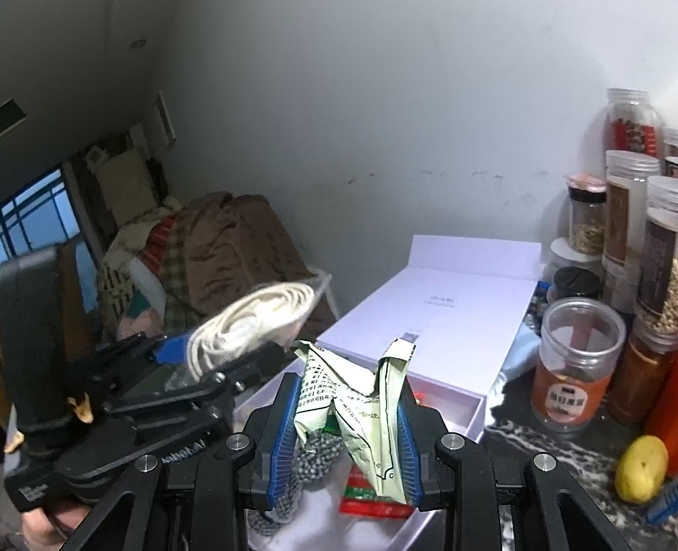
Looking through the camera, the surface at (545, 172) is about 14in away.
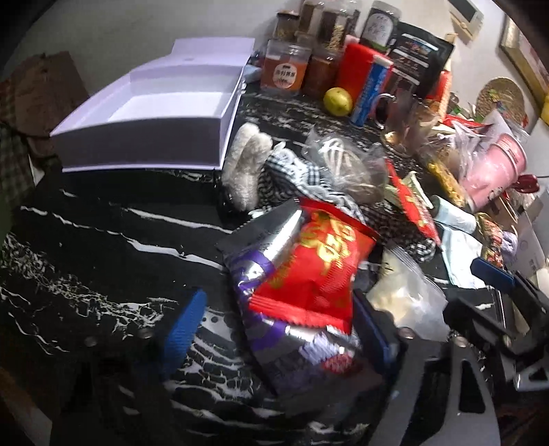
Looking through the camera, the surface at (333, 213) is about 4in away.
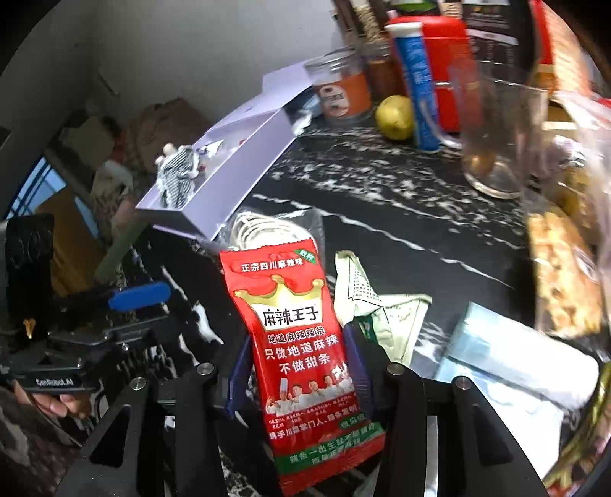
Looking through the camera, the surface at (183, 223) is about 11in away.
